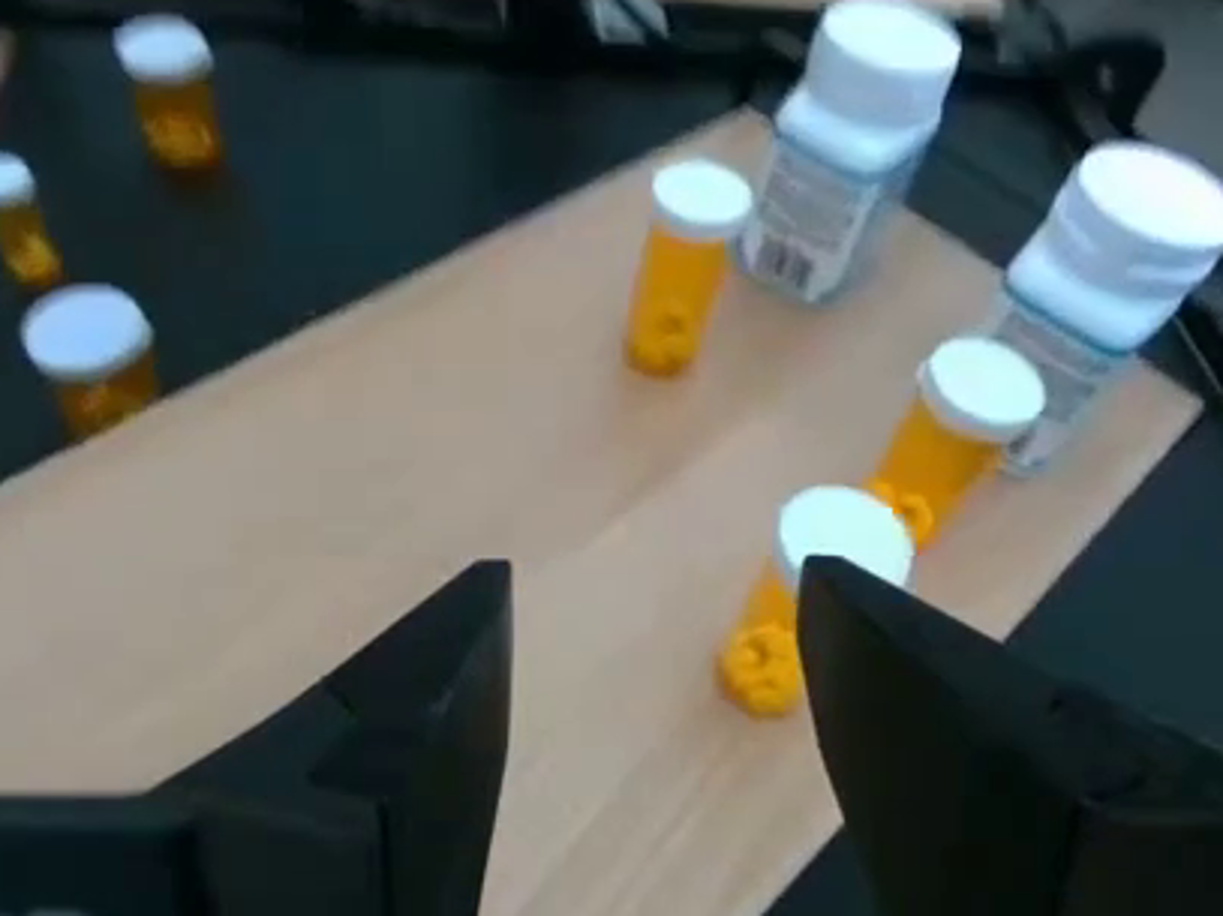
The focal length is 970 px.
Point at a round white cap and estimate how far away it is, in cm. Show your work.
Location: (833, 524)
Edges: (775, 540), (907, 533)
Apparent span = sqrt((907 - 775)^2 + (540 - 533)^2) = 132 px
Real span: about 2.6 cm
Depth = focal length * real span / apparent span = 970 * 2.6 / 132 = 19.1 cm
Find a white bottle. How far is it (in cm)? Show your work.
Location: (860, 118)
Edges: (777, 290), (911, 4)
Apparent span = sqrt((911 - 777)^2 + (290 - 4)^2) = 316 px
Real span: about 9.0 cm
Depth = focal length * real span / apparent span = 970 * 9.0 / 316 = 27.6 cm
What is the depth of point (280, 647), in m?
0.226
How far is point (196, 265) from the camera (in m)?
0.506
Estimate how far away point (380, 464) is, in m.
0.262
